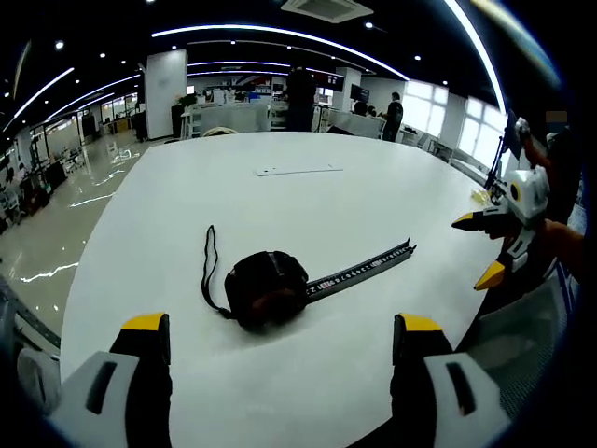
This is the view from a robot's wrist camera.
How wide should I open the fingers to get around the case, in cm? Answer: 8.6 cm
